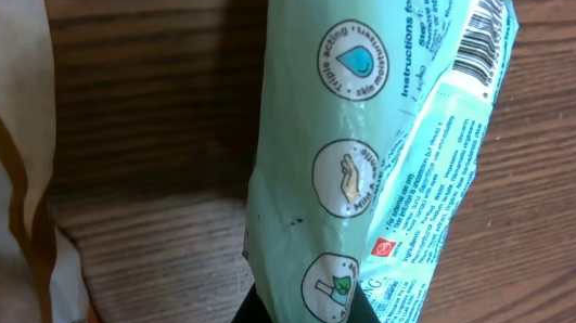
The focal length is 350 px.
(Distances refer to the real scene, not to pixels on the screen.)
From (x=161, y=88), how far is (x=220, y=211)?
0.043 metres

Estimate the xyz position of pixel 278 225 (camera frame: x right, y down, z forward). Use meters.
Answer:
(-0.002, 0.013, 0.069)

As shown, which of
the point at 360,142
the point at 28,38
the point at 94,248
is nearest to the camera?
the point at 360,142

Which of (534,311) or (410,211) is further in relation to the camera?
(534,311)

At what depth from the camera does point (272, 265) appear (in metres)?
0.069

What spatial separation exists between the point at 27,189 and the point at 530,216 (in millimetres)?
182

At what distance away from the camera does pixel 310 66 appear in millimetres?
62

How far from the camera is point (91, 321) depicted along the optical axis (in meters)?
0.113

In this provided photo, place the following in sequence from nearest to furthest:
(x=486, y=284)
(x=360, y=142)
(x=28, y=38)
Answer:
(x=360, y=142) → (x=28, y=38) → (x=486, y=284)

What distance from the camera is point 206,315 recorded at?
129mm

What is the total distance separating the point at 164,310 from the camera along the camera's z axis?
12.4 centimetres

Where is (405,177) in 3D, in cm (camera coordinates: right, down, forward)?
(2.9, 0.4, 8.7)

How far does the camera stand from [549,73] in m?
0.126

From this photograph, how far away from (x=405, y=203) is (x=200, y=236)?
0.068 m

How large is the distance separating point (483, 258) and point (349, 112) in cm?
12.5

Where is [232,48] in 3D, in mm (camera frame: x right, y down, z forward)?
(-16, -32, 102)

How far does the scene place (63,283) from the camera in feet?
0.336

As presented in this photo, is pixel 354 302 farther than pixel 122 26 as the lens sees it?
No

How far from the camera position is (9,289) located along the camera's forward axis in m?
0.094

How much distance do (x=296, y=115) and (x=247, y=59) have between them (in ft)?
0.153

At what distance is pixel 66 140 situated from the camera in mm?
101

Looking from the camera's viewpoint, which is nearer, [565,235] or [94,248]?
[94,248]
